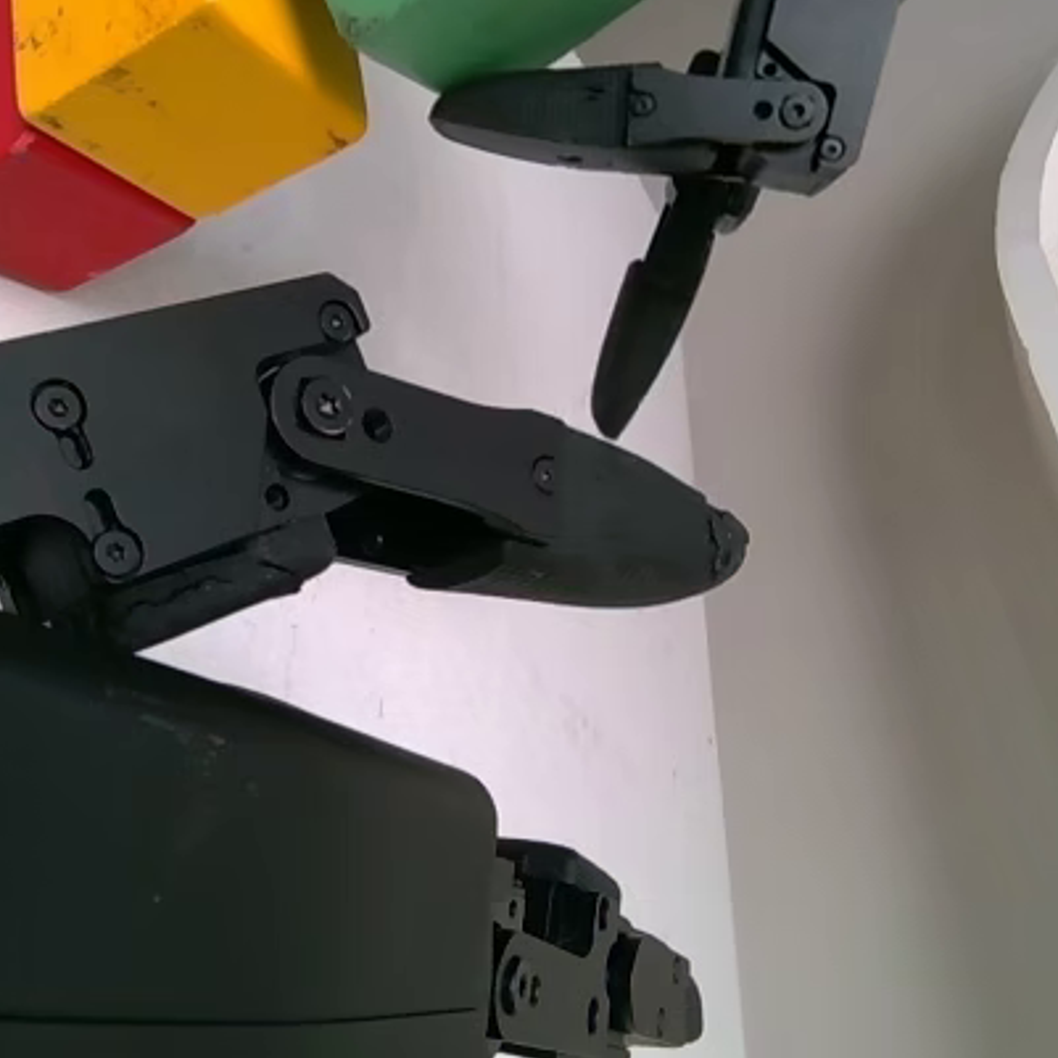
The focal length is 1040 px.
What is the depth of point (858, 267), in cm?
106.0
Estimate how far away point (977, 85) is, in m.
1.115
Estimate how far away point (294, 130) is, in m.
0.208
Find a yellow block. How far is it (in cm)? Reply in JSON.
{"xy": [183, 54], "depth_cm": 18.2}
